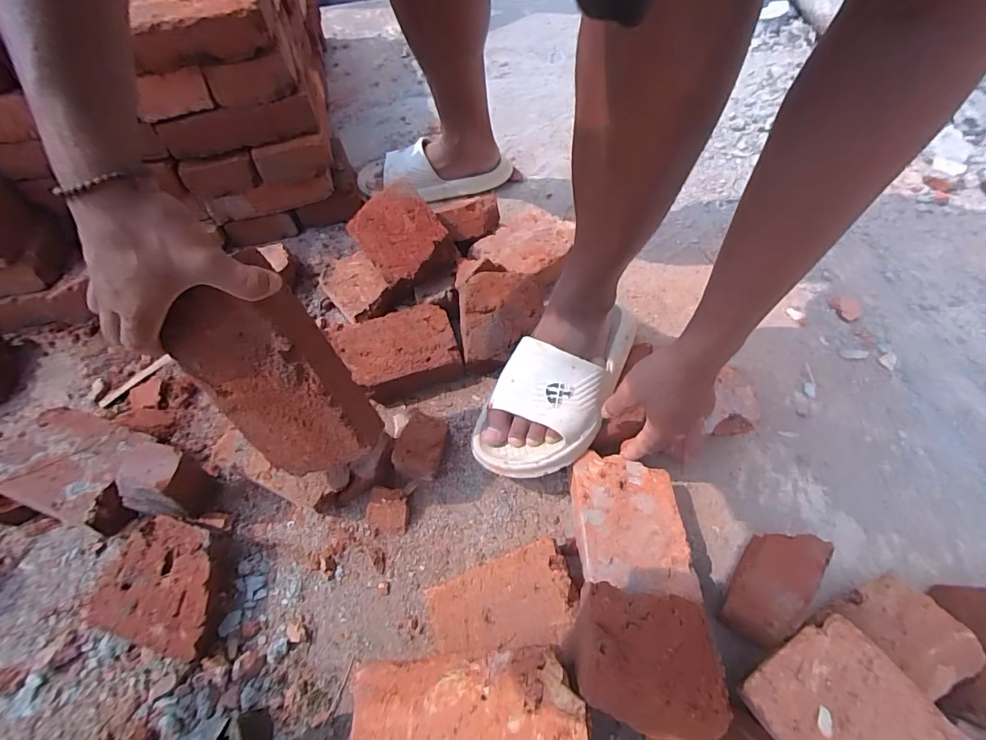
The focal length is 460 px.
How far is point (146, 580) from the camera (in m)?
0.42
